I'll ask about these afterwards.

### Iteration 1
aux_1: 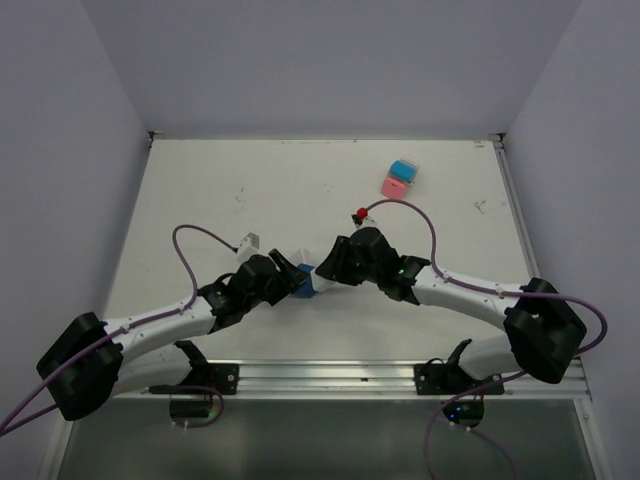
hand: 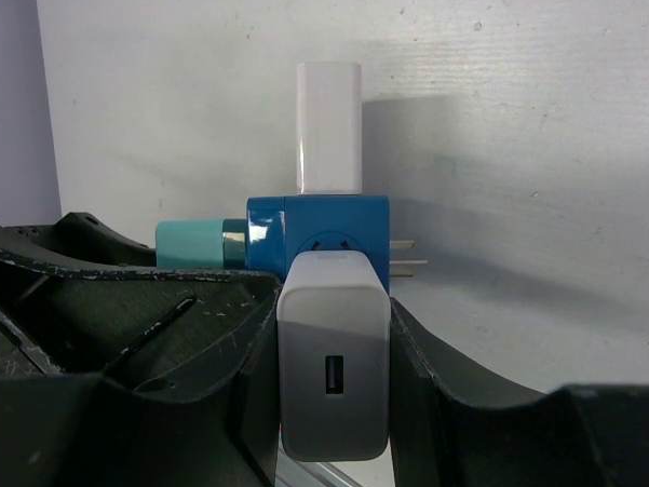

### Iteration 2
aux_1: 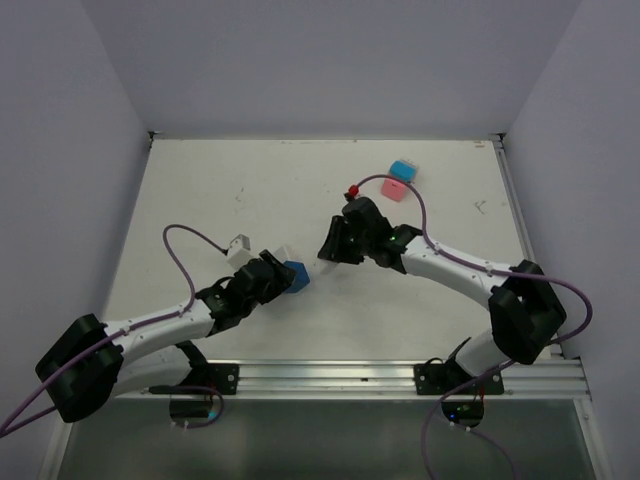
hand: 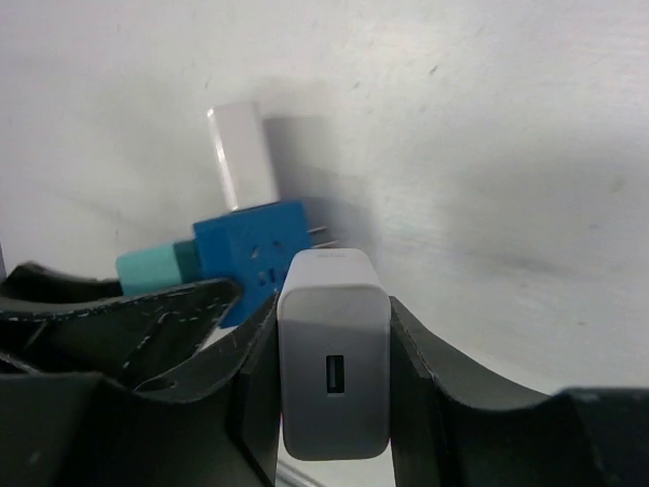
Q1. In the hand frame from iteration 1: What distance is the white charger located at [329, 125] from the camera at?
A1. About 7.0 in from the camera.

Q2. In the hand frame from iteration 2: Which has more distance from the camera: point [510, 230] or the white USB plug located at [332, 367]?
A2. I think point [510, 230].

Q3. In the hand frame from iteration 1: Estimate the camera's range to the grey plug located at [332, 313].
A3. I'd say 4.5 in.

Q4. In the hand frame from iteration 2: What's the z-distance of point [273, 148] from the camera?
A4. Maybe 10.9 in.

